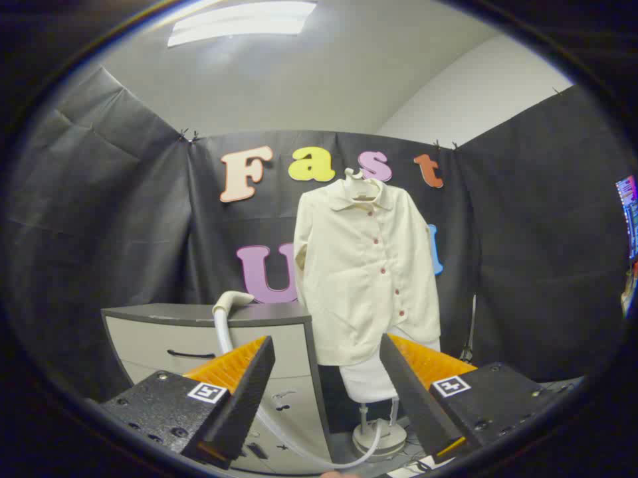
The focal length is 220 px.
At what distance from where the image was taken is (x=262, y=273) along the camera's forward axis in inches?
36.16

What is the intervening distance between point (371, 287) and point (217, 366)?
1.671 feet

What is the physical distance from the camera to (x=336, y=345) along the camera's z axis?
50.2cm

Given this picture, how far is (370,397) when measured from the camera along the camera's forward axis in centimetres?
45.0

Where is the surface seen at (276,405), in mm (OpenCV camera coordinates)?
(-104, 435, 346)

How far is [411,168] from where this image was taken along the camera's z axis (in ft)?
3.805

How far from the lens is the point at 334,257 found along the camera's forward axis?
0.577 meters

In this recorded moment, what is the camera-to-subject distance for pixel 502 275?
2.806 feet

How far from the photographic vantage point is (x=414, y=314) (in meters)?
0.544

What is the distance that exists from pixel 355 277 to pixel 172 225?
0.765 metres

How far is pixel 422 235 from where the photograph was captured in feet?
2.041

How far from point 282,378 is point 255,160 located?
103.7 cm

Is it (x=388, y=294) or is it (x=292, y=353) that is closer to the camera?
(x=292, y=353)

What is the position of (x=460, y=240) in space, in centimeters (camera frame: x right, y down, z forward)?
(81.6, 0.3, 106.7)

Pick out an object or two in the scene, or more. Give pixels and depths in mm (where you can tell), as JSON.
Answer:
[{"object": "white mannequin stand", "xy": [374, 425]}, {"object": "lit screen", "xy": [629, 219]}, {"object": "cream button-up shirt", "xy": [367, 265], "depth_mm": 575}, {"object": "grey drawer cabinet", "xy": [211, 345], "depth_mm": 357}]

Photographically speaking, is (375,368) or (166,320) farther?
(375,368)

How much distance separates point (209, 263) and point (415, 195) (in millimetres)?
1136

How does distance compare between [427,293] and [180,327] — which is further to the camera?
[427,293]
